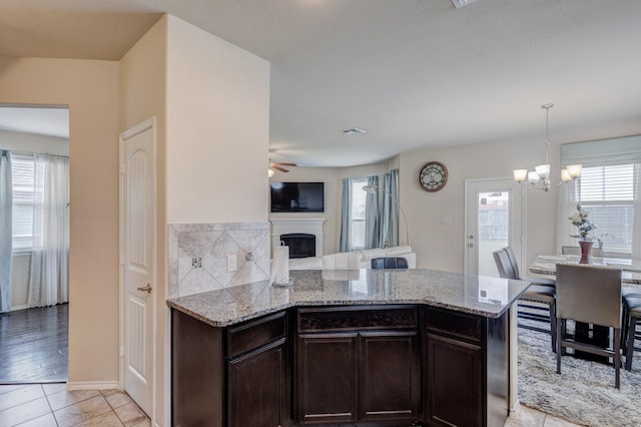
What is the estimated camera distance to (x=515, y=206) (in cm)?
526

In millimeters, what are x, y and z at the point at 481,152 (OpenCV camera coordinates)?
(2763, -1041, 5602)

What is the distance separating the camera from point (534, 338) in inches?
146

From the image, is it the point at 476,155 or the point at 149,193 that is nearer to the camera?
the point at 149,193

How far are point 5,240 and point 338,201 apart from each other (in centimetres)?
627

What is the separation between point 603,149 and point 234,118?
4.99 metres

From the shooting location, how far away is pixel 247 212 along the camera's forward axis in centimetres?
246

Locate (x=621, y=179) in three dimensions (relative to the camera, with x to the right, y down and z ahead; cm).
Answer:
(405, -45, 438)

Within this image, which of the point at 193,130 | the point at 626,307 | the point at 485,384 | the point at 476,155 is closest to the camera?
the point at 485,384

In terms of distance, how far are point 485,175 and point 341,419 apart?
480 centimetres

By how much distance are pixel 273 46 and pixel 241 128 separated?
66cm

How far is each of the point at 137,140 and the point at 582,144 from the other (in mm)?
5557

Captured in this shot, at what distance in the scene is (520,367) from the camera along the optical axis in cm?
303

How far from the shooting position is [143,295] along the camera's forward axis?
7.48 feet

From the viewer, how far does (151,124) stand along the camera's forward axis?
2152 millimetres

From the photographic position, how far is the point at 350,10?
6.59 feet

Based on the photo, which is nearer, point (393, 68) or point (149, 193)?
point (149, 193)

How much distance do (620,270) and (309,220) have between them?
6.12m

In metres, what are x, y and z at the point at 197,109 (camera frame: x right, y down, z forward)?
(-0.82, -0.69, 2.18)

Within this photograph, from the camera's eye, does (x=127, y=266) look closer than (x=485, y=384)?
No

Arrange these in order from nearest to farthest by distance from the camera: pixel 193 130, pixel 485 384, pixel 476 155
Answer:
pixel 485 384
pixel 193 130
pixel 476 155

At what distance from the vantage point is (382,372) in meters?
2.07

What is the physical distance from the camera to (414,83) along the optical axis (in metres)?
3.13
